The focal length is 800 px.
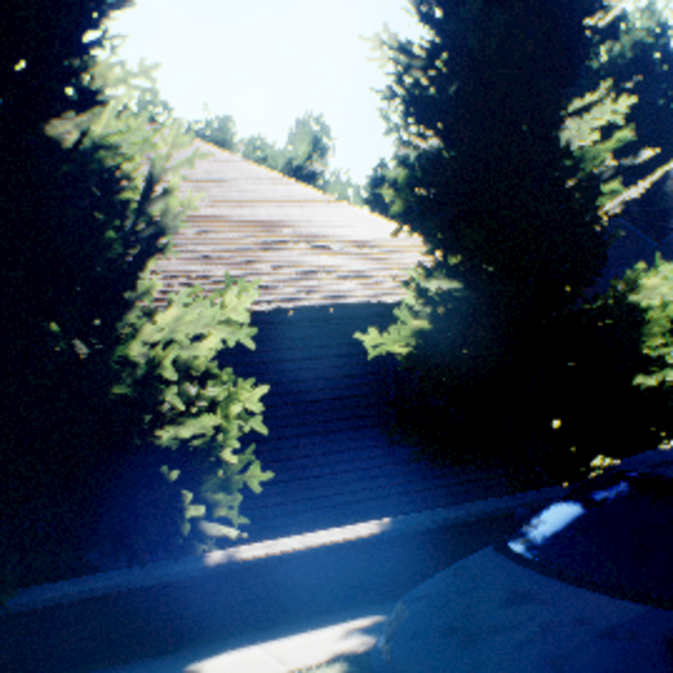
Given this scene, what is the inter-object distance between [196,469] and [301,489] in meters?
4.74

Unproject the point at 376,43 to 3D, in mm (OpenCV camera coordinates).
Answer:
(521, -3760, 10854)

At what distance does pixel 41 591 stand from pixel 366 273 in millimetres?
7993

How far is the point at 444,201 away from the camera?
10967mm

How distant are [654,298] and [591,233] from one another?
1.66 meters

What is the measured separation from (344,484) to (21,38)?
7.54 metres

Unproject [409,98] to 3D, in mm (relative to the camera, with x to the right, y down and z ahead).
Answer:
(1002, -3225, 11422)

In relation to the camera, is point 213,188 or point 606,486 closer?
point 606,486

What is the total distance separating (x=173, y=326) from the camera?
812 cm

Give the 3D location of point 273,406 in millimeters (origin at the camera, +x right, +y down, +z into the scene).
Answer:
(-952, 1109, 12123)

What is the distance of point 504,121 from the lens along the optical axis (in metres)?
10.6

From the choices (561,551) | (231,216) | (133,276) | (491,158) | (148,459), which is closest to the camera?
(561,551)

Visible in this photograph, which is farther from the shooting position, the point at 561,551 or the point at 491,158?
the point at 491,158

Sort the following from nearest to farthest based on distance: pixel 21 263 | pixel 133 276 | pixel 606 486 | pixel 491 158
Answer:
pixel 606 486 → pixel 21 263 → pixel 133 276 → pixel 491 158

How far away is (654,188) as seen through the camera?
42.8 m

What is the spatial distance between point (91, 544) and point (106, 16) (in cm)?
579

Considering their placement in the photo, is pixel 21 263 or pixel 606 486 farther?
pixel 21 263

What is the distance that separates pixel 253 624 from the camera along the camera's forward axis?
7.54 meters

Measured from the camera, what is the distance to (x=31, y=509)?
25.6 ft

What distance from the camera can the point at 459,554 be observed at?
859cm

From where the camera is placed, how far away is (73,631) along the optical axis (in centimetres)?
684

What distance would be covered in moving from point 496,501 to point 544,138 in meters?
4.77

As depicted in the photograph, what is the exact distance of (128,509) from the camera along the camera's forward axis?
7491 millimetres
